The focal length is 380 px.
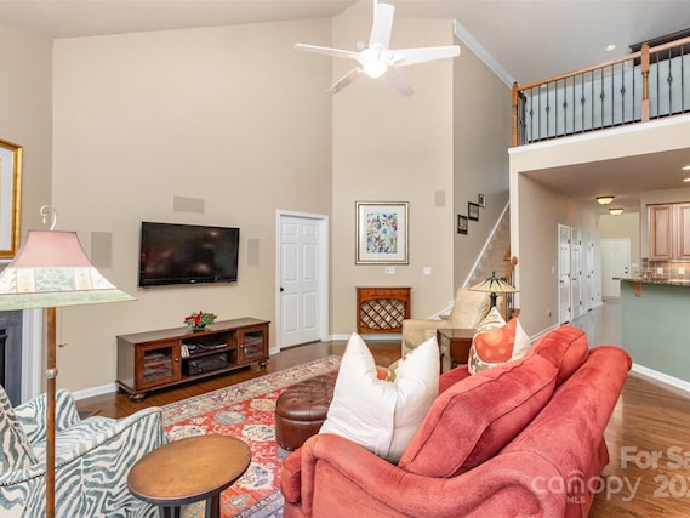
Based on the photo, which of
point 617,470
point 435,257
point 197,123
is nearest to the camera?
point 617,470

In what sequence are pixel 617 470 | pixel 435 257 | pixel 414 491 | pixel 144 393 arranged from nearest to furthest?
pixel 414 491 → pixel 617 470 → pixel 144 393 → pixel 435 257

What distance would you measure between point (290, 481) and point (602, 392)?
1.24 meters

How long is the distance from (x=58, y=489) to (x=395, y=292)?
15.3 feet

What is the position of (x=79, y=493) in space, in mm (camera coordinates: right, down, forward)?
(-978, 864, 1422)

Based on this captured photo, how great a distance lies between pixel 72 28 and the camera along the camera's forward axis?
326 centimetres

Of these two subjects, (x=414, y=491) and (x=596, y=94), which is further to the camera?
(x=596, y=94)

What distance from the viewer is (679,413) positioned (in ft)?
9.92

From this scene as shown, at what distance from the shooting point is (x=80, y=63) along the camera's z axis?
346cm

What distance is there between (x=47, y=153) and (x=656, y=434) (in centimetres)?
528

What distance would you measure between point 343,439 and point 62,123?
12.1ft

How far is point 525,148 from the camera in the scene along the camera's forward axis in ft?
15.7

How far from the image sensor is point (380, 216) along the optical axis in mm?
5851

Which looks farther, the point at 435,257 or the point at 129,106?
the point at 435,257

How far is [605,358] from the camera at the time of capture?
1.78 meters

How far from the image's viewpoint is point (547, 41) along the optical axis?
20.4 ft

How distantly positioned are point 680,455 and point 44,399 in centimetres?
380

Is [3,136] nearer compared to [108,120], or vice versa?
[3,136]

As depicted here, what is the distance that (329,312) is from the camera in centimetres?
586

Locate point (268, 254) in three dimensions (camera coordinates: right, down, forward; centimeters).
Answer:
(-101, -6, 506)

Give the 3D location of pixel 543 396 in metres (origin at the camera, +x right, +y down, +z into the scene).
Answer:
(0.70, 0.48, 1.30)

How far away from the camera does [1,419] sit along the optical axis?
1359 mm

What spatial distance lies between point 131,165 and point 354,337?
3353 millimetres
